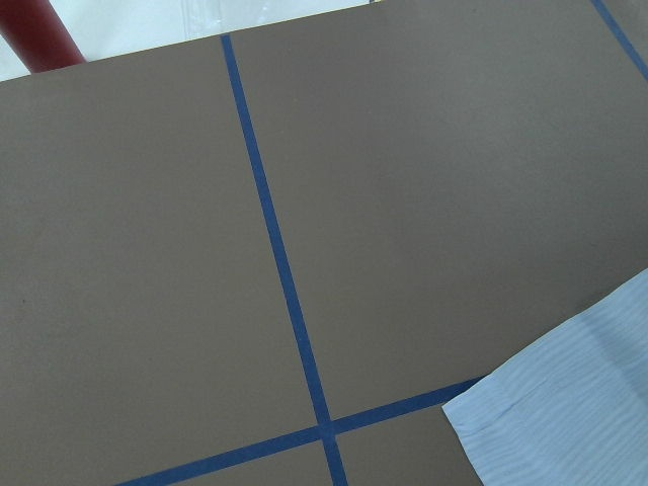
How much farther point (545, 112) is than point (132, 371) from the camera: 9.1 cm.
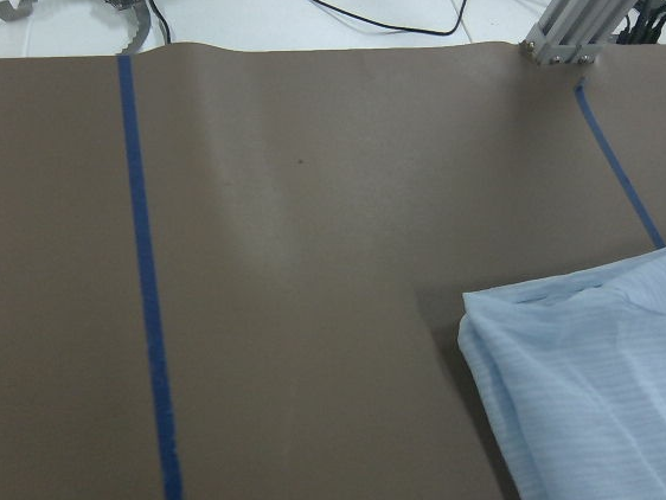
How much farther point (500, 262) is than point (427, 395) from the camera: 6.0 cm.
